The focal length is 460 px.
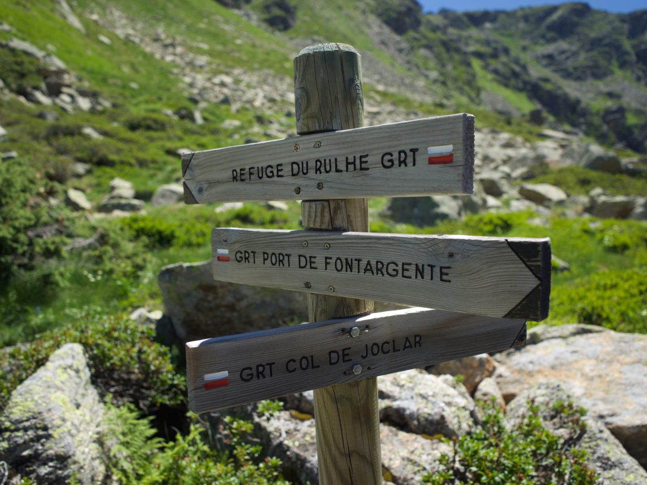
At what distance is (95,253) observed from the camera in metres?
7.09

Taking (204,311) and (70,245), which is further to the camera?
(70,245)

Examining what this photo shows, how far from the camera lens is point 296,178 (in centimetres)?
211

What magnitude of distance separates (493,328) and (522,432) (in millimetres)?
1525

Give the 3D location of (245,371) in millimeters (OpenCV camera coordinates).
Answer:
(-325, 537, 1895)

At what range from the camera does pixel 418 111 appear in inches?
1575

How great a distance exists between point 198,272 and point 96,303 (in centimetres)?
194

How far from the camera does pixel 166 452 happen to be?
340 cm

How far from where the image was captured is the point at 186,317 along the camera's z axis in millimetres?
5155

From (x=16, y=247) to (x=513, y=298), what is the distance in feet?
21.0

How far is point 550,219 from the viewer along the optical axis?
11.7 metres

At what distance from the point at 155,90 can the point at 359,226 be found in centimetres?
3068

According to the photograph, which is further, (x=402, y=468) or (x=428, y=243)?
(x=402, y=468)

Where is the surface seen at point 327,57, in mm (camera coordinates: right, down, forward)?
(19, -861, 2117)

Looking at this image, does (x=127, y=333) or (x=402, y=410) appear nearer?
(x=402, y=410)

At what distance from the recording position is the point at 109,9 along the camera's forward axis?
44874mm

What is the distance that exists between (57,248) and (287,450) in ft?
16.1

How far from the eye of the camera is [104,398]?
4.03 meters

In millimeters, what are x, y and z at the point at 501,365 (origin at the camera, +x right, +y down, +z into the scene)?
(1782, 1228, 4547)

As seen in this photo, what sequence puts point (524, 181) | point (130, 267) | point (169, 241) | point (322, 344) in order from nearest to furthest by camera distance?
point (322, 344)
point (130, 267)
point (169, 241)
point (524, 181)

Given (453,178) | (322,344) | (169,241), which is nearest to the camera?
(453,178)

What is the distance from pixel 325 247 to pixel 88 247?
6.47m

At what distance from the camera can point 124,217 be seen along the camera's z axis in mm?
9370
